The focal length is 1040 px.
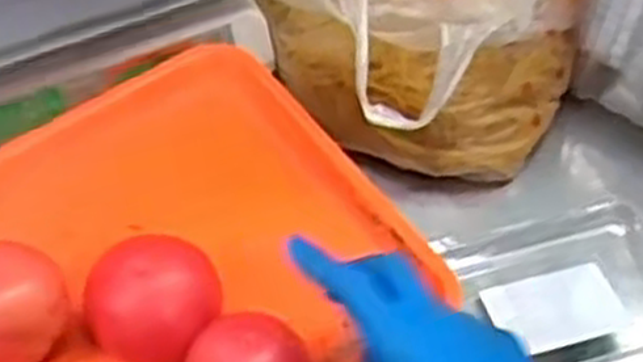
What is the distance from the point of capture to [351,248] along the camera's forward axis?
54.3 cm

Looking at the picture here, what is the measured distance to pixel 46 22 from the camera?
0.676 metres

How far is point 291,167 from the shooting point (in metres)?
0.572

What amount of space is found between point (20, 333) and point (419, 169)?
12.23 inches

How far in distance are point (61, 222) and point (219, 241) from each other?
0.283ft

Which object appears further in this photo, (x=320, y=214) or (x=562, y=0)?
(x=562, y=0)

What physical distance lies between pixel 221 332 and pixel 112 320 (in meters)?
0.052

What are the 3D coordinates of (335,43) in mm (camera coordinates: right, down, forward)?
(10, -91, 691)

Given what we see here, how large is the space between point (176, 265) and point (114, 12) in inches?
9.54

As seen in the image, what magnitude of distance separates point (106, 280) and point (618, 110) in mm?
376

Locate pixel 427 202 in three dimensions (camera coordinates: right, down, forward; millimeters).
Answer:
(72, 15, 703)

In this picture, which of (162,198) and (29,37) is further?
(29,37)

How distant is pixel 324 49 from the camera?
0.693 metres

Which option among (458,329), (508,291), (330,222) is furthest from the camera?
(508,291)

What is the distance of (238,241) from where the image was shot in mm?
560

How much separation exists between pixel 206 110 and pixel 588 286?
0.262m

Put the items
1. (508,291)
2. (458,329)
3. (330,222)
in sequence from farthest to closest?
1. (508,291)
2. (330,222)
3. (458,329)

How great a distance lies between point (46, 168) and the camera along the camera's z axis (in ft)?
1.908

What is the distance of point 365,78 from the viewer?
638 mm

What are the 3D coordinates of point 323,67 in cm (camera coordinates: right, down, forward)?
(0.2, -7.5, 69.5)

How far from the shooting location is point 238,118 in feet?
1.924

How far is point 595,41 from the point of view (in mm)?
675

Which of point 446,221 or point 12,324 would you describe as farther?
point 446,221
